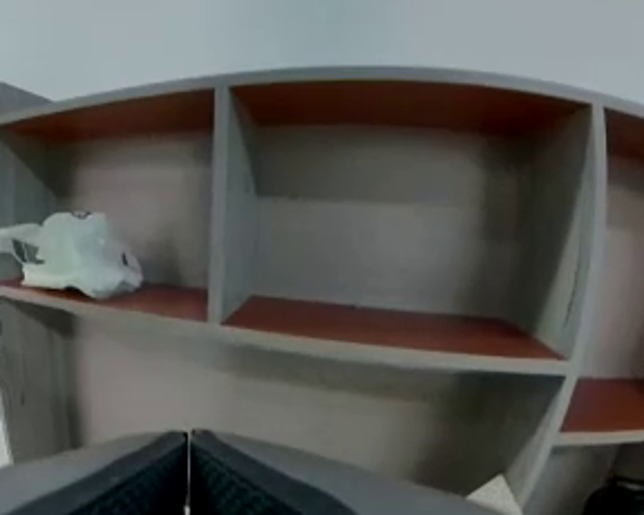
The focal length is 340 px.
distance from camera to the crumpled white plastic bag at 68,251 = 27.6 cm.
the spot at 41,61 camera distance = 38.1 cm.
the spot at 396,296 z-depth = 40.2 cm.
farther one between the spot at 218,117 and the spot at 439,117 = The spot at 439,117.
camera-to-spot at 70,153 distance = 38.9 cm.
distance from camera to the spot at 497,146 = 38.3 cm.
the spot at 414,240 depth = 39.6 cm.
